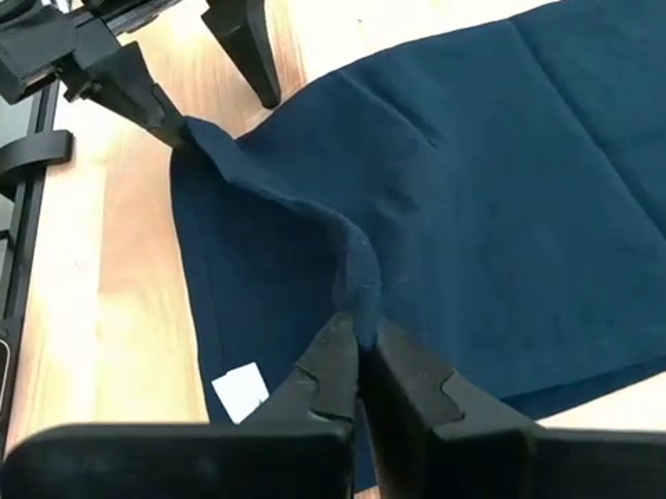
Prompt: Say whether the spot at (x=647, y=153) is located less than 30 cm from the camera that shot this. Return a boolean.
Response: True

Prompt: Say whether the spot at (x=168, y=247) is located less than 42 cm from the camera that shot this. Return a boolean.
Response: True

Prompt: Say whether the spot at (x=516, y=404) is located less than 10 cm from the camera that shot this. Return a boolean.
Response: False

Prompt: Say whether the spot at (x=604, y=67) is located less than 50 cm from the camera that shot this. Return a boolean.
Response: True

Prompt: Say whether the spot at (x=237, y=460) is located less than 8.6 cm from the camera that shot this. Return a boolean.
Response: True

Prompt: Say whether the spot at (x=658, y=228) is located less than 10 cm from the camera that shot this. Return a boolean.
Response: False

